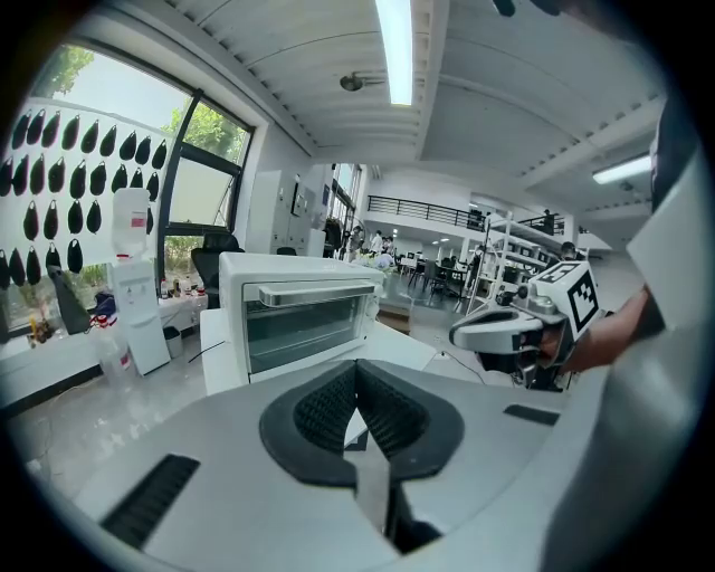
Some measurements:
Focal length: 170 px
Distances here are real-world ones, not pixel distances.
The segment joining point (391, 205) and point (441, 155) has a length of 2.44 m.
The straight-line distance between point (457, 312) and point (374, 152) is 3.47 m.
Going straight from point (488, 246) to point (312, 238) covers 2.94 m.
The z-distance from the camera to point (441, 155) is 2.14 m.
Between point (344, 130) and point (457, 312), the one that comes first in depth is point (344, 130).
